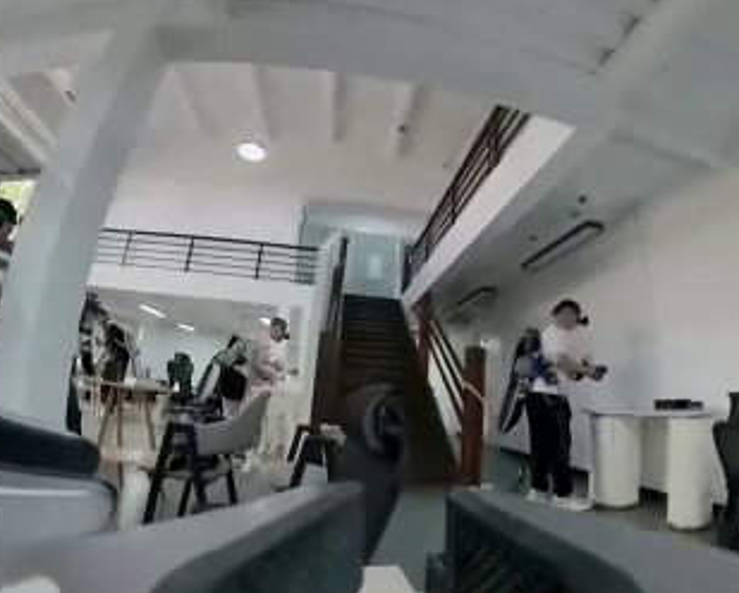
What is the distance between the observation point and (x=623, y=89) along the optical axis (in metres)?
1.53

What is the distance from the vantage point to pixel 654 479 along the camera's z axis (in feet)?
6.72

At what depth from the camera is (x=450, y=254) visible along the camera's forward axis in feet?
13.23

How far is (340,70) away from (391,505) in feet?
6.24

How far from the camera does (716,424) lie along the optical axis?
1247 millimetres

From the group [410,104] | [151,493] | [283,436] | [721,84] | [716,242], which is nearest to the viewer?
[151,493]

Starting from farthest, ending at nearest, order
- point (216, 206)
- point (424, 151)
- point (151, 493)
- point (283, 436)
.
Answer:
1. point (216, 206)
2. point (424, 151)
3. point (283, 436)
4. point (151, 493)

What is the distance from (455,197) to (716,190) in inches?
116.46

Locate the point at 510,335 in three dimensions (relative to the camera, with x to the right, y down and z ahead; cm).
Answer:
(189.2, 52.9, 455.5)

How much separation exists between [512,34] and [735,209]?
194.1 centimetres

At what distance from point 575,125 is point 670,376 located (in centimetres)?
199.8

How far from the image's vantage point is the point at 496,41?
160.3 cm

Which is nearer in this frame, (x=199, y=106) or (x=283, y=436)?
(x=283, y=436)

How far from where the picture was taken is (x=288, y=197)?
563.0 centimetres

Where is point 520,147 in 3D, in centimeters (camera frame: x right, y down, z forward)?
(113.6, -116.8, 250.3)

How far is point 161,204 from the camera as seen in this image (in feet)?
18.01

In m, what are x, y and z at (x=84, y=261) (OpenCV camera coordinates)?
(-1.170, -0.147, 1.300)

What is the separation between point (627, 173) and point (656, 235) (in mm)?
596

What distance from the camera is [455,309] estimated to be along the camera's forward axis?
16.359 ft

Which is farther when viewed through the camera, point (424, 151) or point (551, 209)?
point (424, 151)

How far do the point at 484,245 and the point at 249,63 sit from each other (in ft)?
8.70

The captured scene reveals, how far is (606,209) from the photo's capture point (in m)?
2.87

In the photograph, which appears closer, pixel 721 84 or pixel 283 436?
pixel 721 84
